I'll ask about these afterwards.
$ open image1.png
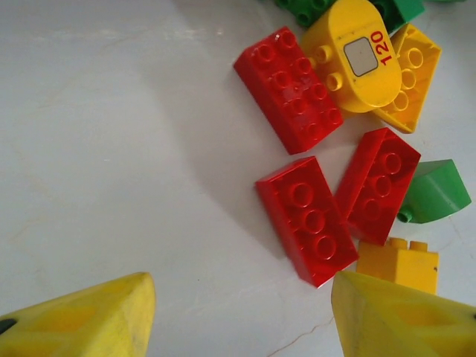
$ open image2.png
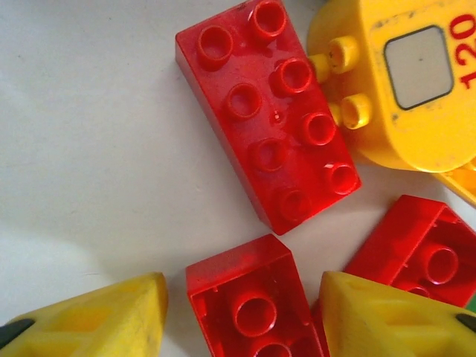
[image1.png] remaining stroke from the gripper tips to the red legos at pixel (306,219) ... 0.064 m
